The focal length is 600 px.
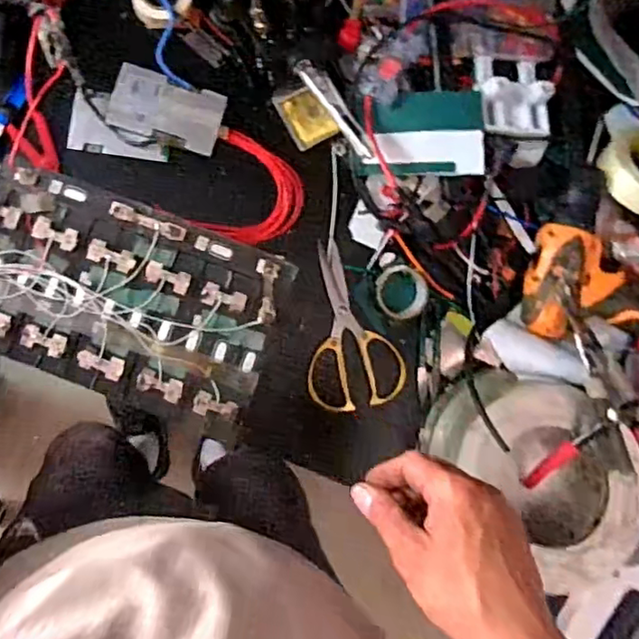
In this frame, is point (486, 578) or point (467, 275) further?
point (467, 275)

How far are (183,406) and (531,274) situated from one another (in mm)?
398

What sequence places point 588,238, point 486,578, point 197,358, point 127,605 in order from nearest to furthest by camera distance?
point 127,605 < point 486,578 < point 197,358 < point 588,238

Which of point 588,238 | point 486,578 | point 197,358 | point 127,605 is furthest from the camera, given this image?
point 588,238

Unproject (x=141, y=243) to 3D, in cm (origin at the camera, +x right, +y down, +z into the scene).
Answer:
(-16.9, -7.3, 53.6)

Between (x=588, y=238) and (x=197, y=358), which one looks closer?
(x=197, y=358)

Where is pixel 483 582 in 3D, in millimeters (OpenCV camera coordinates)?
(93, 155, 416)

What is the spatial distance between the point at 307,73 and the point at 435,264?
0.253 metres

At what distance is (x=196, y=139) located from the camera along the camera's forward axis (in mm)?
625

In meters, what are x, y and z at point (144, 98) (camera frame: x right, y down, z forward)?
(-0.190, -0.239, 0.596)

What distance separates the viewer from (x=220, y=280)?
55.2 centimetres

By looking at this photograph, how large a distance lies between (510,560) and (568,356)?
291 millimetres

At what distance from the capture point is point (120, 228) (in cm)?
52.8

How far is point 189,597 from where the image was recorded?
1.161ft

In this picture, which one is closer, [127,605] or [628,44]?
[127,605]

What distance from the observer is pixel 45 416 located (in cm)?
150.2

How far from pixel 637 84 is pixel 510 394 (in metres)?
0.378

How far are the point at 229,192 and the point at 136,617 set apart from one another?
43.4 centimetres

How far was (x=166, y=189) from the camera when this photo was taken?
0.633m

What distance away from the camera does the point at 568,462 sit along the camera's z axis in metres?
0.704

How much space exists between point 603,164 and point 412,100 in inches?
8.33

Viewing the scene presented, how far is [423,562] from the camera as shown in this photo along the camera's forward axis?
432 mm

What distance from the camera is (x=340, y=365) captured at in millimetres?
681
